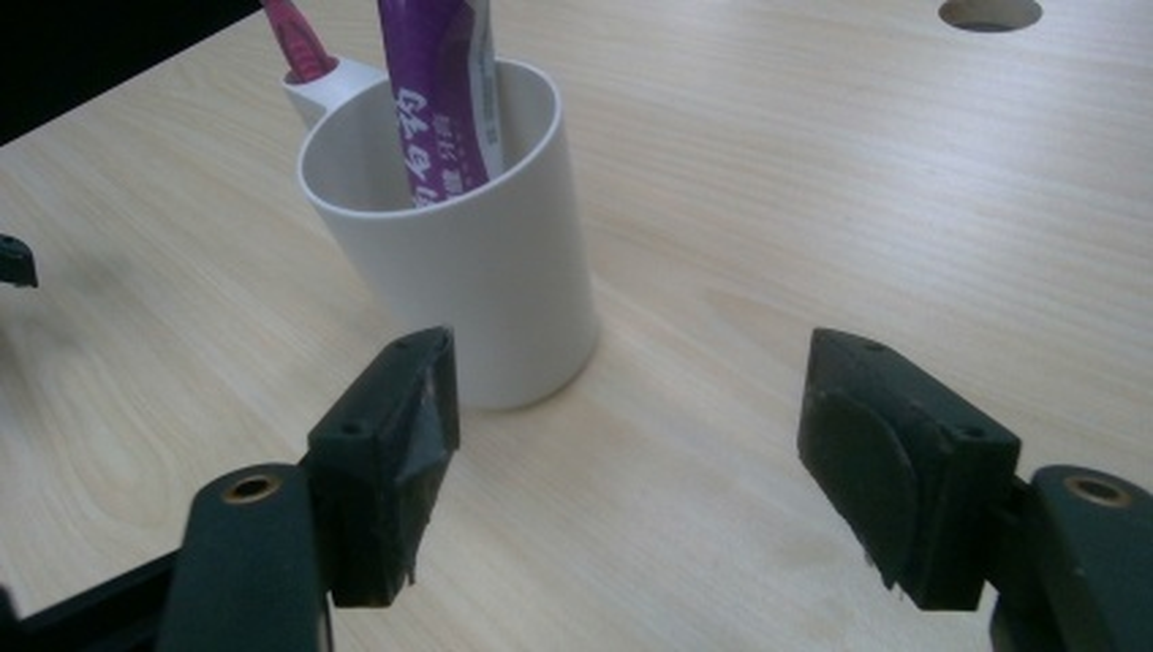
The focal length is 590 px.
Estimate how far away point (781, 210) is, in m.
0.26
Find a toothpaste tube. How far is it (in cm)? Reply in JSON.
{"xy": [439, 33], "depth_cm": 15.3}
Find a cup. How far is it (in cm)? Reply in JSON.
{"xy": [469, 264], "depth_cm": 15.4}
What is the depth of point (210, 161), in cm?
37.0
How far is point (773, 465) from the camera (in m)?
0.19
